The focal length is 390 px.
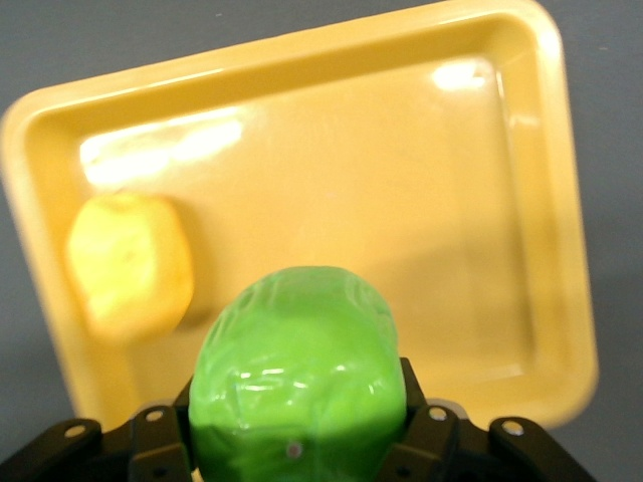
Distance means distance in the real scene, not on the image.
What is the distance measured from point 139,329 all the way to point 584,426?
0.32m

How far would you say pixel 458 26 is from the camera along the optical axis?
0.23m

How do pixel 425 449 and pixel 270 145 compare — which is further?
pixel 270 145

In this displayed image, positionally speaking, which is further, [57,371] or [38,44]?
[57,371]

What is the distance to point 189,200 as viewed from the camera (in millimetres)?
261

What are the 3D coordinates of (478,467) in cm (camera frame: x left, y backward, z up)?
(-4.0, -10.0, -5.8)

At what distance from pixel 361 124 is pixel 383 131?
1.5 cm

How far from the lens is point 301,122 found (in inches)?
10.02

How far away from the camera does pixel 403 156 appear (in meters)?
0.26

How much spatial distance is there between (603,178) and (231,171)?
0.821ft

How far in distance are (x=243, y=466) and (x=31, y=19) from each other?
30.0cm

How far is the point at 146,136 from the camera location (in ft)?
0.84

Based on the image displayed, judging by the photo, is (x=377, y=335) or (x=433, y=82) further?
(x=433, y=82)

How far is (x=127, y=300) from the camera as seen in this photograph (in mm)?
211

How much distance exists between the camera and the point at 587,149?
0.26 meters

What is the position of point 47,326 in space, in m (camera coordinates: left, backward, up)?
(0.197, -0.275, -0.060)

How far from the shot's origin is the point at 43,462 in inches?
3.66

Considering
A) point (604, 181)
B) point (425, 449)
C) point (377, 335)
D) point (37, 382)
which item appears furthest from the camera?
point (37, 382)

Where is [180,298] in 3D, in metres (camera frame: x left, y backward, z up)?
(0.083, -0.223, -0.032)

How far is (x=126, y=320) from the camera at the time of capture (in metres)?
0.21

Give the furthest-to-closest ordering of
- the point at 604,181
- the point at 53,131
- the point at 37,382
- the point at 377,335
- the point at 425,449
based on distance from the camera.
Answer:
the point at 37,382 > the point at 604,181 > the point at 53,131 > the point at 377,335 > the point at 425,449

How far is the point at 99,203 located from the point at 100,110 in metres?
0.07

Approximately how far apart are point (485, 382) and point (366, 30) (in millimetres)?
243
